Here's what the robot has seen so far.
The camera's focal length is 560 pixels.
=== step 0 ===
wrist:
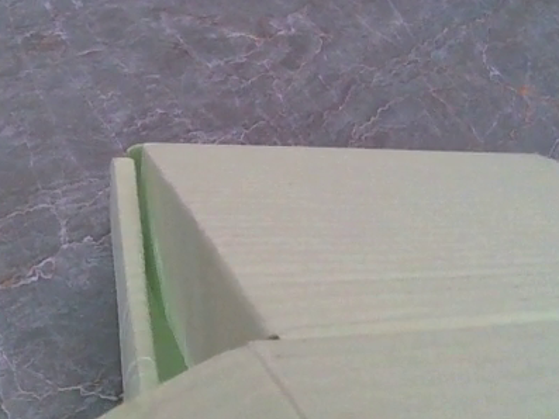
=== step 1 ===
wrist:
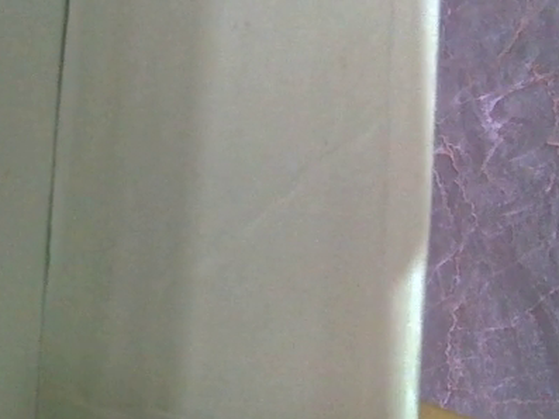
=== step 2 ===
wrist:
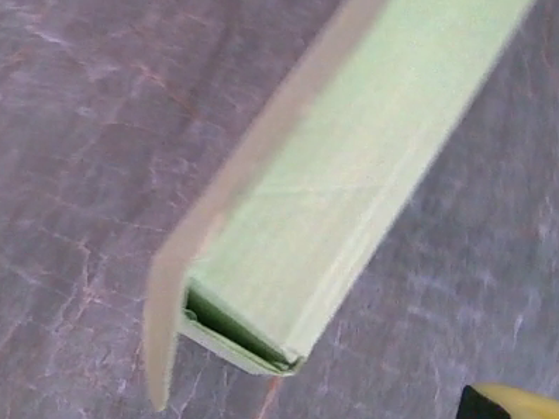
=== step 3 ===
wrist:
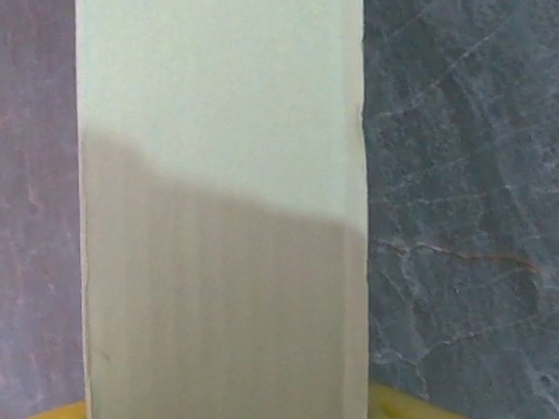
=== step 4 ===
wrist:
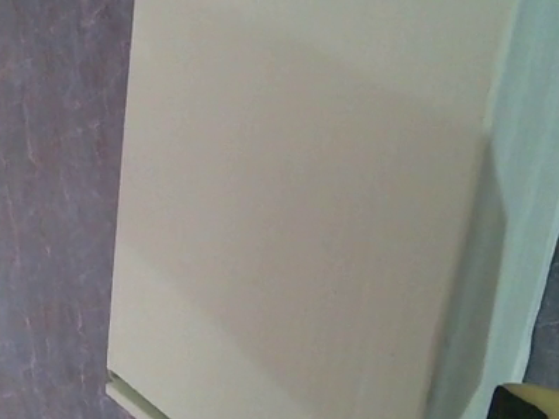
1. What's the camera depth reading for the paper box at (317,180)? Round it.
0.11 m
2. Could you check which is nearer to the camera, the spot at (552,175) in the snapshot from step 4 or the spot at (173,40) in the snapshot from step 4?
the spot at (552,175) in the snapshot from step 4
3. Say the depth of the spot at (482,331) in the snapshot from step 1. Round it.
0.22 m
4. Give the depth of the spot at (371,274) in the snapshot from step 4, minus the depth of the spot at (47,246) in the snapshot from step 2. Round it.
-0.12 m
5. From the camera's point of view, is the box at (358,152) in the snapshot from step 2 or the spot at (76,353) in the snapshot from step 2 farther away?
the spot at (76,353) in the snapshot from step 2
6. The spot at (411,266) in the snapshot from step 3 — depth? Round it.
0.16 m
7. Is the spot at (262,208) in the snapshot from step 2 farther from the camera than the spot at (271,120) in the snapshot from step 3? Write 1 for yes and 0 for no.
1
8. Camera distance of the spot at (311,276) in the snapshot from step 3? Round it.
0.07 m
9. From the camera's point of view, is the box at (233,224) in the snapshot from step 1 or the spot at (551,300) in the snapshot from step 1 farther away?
the spot at (551,300) in the snapshot from step 1
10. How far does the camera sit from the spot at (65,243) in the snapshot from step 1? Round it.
0.05 m
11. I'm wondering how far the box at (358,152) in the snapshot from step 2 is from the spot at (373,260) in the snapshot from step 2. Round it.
0.11 m
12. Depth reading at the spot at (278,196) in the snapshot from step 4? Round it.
0.12 m
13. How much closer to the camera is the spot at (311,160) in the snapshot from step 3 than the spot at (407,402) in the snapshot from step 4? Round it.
0.03 m
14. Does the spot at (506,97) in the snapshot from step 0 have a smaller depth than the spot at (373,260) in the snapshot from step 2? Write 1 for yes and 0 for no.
0
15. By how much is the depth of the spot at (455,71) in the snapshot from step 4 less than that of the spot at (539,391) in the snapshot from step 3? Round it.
0.05 m
